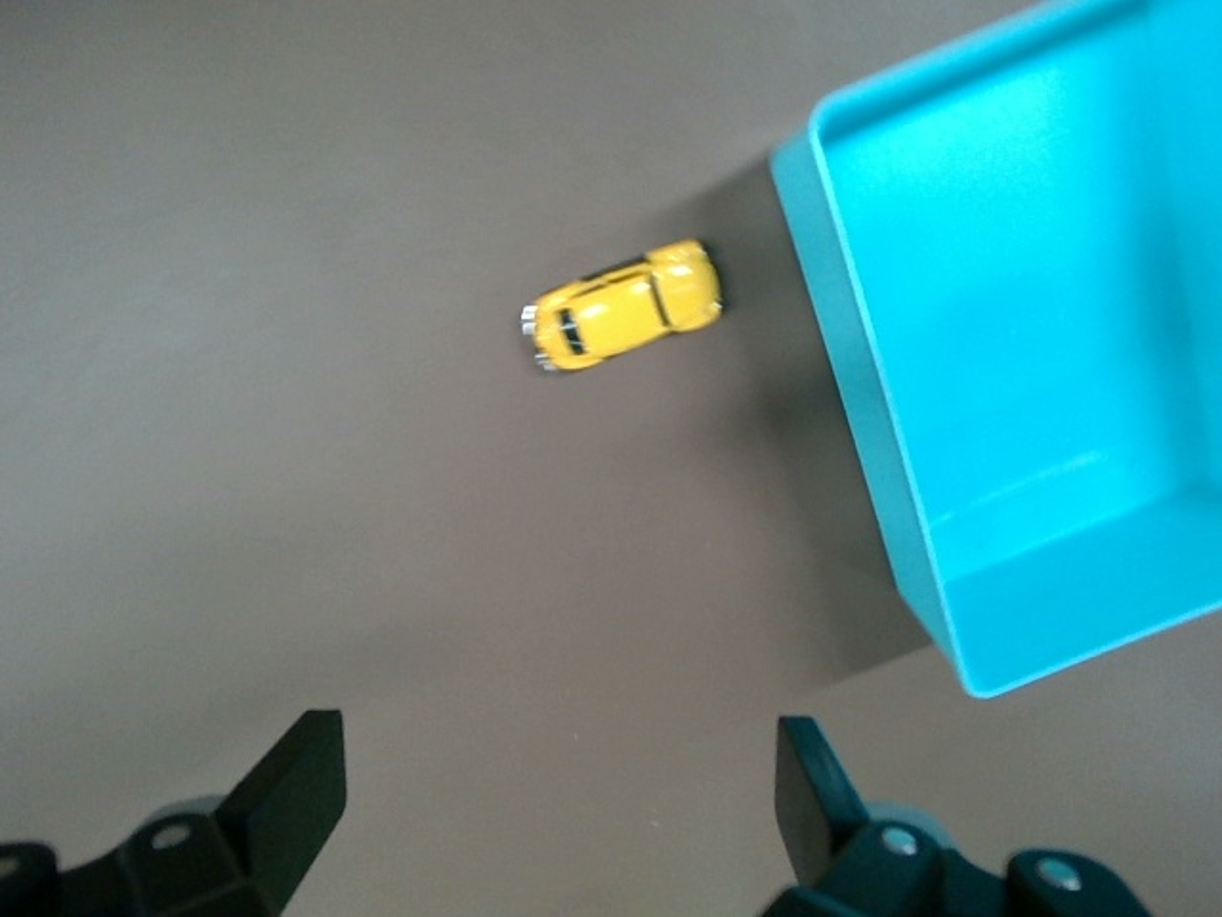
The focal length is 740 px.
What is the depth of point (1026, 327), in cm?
46.4
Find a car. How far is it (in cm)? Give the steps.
Position in the image: (600, 316)
Edge pixels: (532, 339), (716, 275)
Size in pixels = sqrt((716 - 532)^2 + (339 - 275)^2) = 195 px
Real size ≈ 11.1 cm
Depth = focal length * real size / size in pixels = 740 * 11.1 / 195 = 42.1 cm
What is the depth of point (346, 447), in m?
0.453
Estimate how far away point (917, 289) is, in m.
0.453
